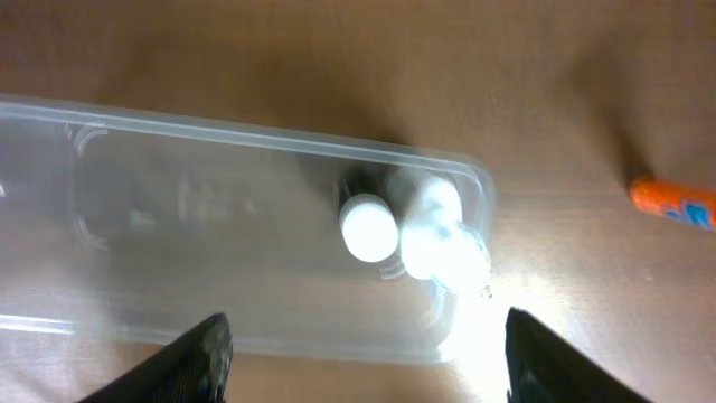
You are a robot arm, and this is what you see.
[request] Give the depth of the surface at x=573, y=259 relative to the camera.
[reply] Close to 33.6 centimeters.
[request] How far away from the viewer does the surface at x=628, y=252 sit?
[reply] Maybe 33.8 centimeters.
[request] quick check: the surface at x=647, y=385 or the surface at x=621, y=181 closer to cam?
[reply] Should be the surface at x=621, y=181.
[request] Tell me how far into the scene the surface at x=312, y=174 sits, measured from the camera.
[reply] It's roughly 30.3 centimeters from the lens.
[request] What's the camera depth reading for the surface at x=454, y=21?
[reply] Estimated at 28.3 centimeters.
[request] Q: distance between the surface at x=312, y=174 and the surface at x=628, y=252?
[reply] It comes to 30.2 centimeters.
